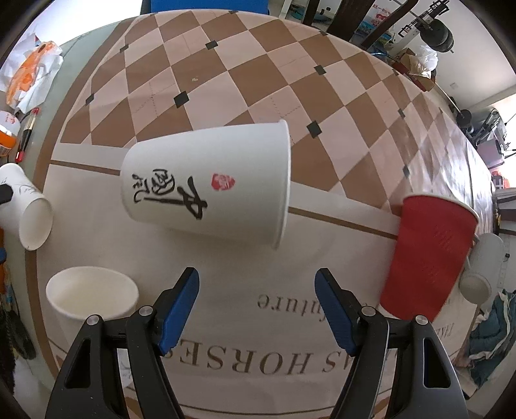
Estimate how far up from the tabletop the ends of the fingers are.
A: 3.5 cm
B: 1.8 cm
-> B
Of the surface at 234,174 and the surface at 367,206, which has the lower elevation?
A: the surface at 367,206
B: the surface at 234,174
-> A
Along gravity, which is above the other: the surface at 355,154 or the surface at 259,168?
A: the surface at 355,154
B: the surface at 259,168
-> B
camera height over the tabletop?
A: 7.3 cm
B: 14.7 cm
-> B
